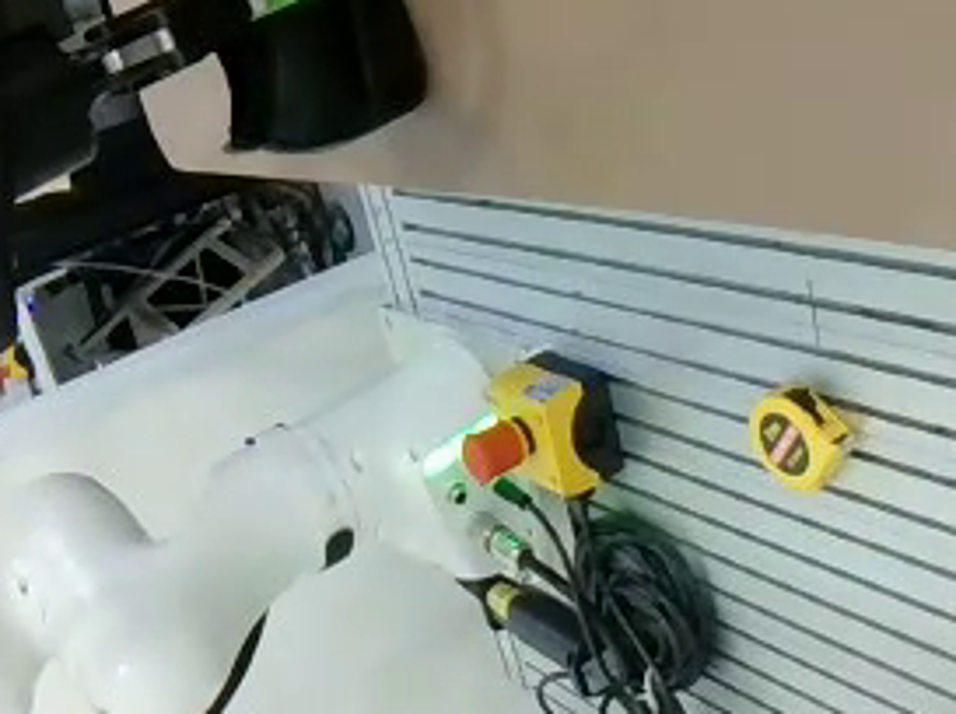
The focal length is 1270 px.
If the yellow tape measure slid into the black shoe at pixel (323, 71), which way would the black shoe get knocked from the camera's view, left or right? left
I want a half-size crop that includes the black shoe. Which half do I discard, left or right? right
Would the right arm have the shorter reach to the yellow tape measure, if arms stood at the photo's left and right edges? yes
